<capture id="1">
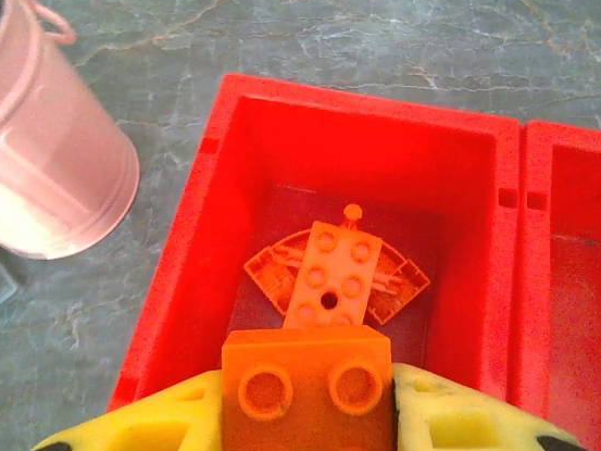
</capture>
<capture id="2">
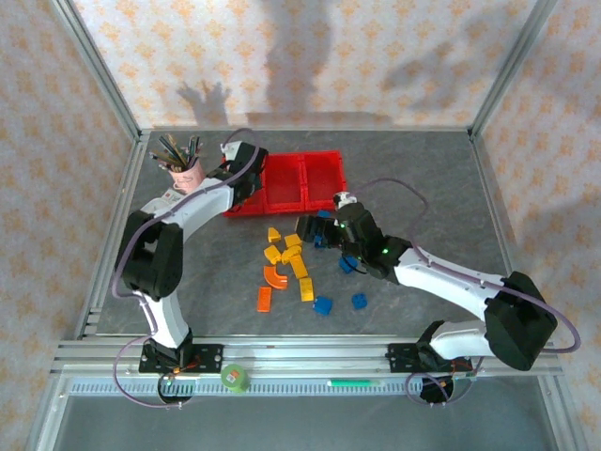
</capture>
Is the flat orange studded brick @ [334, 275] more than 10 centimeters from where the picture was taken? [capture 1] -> yes
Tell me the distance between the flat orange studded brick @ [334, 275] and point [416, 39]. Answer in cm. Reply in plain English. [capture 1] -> Around 18.2 centimeters, point to point.
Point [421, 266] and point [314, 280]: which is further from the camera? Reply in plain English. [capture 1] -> Point [421, 266] is farther.
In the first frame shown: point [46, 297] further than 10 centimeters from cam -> yes
